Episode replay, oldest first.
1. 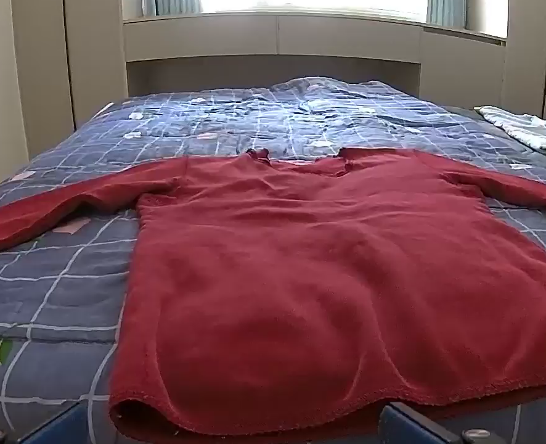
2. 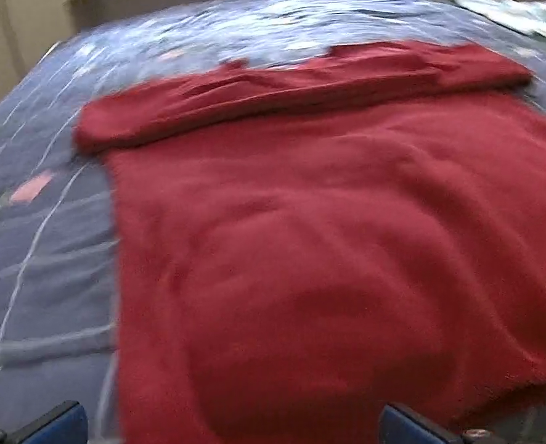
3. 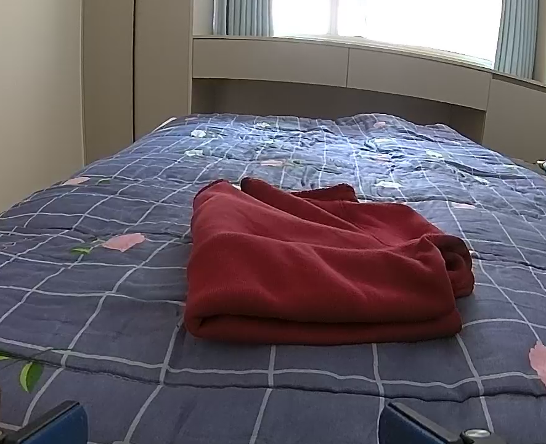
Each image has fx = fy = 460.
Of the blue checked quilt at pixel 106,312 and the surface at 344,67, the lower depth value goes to the blue checked quilt at pixel 106,312.
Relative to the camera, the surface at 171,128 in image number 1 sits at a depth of 97.3 cm.
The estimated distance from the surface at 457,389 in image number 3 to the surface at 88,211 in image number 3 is 45.3 cm.
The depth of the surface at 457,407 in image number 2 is 16.8 cm.
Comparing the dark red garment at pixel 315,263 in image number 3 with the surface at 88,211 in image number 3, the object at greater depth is the surface at 88,211 in image number 3.
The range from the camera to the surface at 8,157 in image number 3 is 151.9 cm.
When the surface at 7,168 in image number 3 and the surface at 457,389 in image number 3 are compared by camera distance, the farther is the surface at 7,168 in image number 3.
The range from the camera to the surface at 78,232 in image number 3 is 47.7 cm.
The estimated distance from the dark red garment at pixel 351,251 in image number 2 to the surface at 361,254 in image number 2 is 0.5 cm.
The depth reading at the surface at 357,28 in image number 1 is 197.4 cm.
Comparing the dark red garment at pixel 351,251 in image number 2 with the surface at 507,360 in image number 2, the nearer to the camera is the surface at 507,360 in image number 2.
